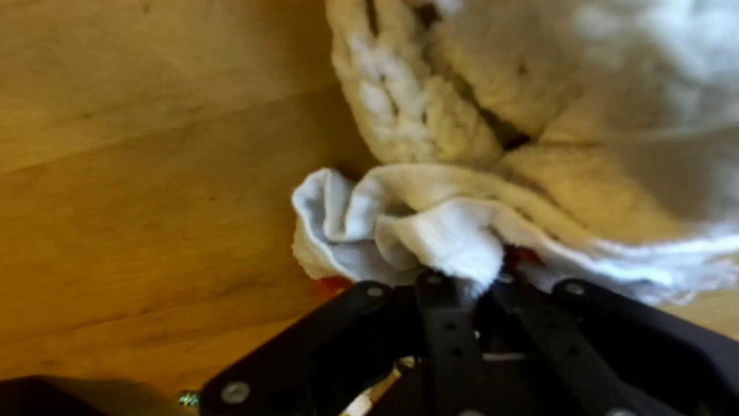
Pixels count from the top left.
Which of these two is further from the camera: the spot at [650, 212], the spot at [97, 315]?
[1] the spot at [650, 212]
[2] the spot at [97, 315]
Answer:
[2]
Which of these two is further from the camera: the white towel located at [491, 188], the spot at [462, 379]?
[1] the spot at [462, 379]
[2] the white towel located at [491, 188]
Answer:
[2]
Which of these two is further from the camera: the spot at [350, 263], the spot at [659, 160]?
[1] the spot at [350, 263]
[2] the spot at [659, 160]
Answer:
[1]
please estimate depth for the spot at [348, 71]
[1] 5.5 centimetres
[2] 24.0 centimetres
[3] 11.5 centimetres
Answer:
[3]
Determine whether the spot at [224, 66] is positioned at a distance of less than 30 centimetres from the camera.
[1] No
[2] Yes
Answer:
[2]
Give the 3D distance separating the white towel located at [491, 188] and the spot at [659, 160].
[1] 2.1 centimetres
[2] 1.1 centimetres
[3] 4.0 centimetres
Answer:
[3]
